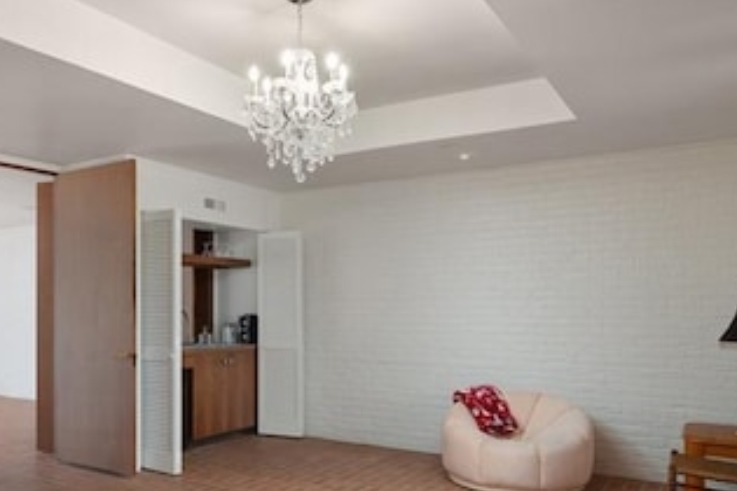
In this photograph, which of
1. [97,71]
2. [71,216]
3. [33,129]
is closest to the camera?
[97,71]

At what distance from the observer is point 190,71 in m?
3.84

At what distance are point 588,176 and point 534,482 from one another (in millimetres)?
2503

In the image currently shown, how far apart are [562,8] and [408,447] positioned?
4.25 metres

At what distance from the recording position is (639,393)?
5.34m

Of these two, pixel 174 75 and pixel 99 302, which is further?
pixel 99 302

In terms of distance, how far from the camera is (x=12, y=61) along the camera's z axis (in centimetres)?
294

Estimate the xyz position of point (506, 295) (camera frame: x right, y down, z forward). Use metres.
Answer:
(1.13, 0.46, 5.79)

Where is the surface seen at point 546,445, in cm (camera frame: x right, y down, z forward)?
(119, 141, 464)

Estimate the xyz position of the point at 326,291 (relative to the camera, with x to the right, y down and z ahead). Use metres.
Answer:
(-0.48, 0.48, 6.57)

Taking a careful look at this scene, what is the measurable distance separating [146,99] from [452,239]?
10.6ft

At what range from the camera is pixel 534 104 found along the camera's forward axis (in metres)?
4.61

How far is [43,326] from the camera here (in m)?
5.38

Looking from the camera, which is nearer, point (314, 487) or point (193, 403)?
point (314, 487)

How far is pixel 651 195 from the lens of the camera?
547 cm

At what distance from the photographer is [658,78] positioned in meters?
3.87

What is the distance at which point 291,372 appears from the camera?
638cm

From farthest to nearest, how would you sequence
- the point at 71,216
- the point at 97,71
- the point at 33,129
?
the point at 71,216 → the point at 33,129 → the point at 97,71

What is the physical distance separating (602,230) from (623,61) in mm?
2198

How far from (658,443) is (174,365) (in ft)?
12.4

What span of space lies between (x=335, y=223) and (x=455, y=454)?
2.67 metres

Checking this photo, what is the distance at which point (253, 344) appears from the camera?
662cm

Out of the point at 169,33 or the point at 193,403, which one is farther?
the point at 193,403
